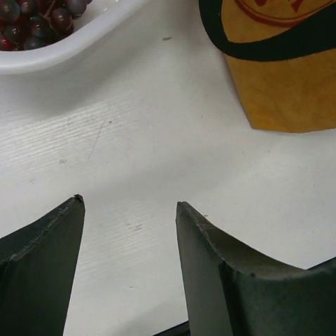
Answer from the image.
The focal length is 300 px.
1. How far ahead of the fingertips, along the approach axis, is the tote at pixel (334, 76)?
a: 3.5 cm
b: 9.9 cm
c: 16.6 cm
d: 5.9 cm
c
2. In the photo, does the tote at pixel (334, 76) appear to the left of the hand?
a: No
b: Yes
a
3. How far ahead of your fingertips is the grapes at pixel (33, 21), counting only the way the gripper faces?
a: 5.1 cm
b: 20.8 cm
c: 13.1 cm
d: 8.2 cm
b
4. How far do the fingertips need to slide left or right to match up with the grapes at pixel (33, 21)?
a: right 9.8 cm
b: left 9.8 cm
b
